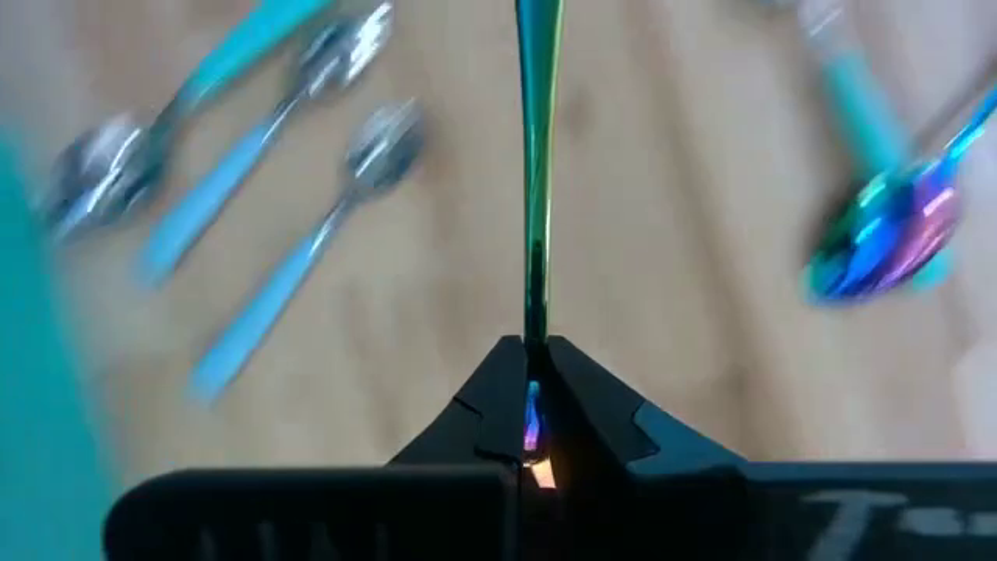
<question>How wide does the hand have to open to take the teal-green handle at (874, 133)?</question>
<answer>about 2.6 centimetres</answer>
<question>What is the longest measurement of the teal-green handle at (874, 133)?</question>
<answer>about 5.7 centimetres</answer>
